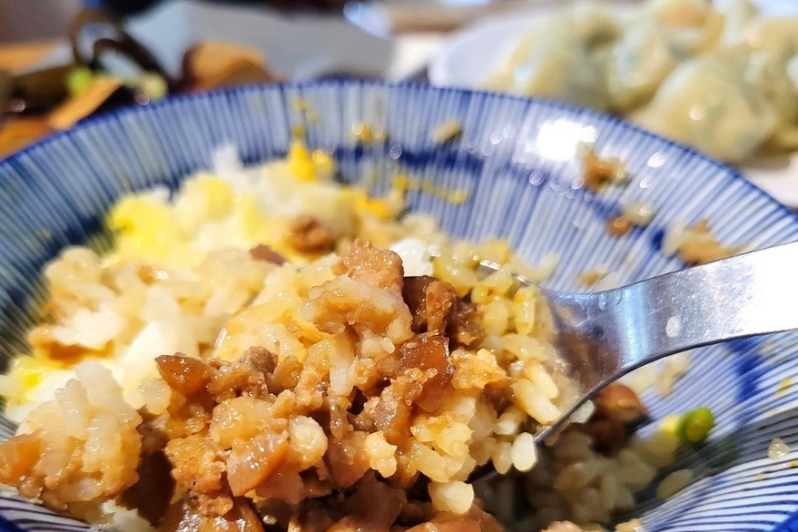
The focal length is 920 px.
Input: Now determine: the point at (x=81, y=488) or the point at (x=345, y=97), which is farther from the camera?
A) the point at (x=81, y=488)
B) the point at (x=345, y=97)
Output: B
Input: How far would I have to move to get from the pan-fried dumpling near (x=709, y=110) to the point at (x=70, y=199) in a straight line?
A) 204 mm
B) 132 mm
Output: A
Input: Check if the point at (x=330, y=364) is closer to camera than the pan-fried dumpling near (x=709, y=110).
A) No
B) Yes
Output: B
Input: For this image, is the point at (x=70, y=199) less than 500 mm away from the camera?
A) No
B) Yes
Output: B
